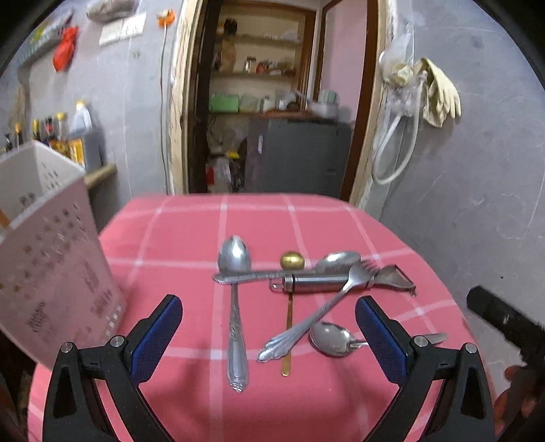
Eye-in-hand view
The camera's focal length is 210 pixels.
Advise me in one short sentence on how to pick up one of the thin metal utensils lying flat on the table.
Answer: Close the fingers across the narrow handle from above, keeping the fingertips just clear of the tabletop.
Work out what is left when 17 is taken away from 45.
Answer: 28
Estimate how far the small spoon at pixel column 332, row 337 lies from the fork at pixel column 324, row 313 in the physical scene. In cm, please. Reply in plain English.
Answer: The small spoon at pixel column 332, row 337 lies at a distance from the fork at pixel column 324, row 313 of about 3.5cm.
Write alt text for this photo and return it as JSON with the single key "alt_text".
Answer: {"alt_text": "Shiny metal utensils scattered on a pink surface in front of a robot's black gripper fingers, with an open doorway behind."}
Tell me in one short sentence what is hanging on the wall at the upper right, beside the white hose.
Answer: It is a pale yellow glove.
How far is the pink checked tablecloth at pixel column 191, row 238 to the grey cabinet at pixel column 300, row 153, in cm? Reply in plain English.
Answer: Measured point to point, the pink checked tablecloth at pixel column 191, row 238 and the grey cabinet at pixel column 300, row 153 are 91.4cm apart.
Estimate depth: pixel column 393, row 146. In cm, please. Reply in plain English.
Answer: The photo places pixel column 393, row 146 at a depth of 64.7cm.
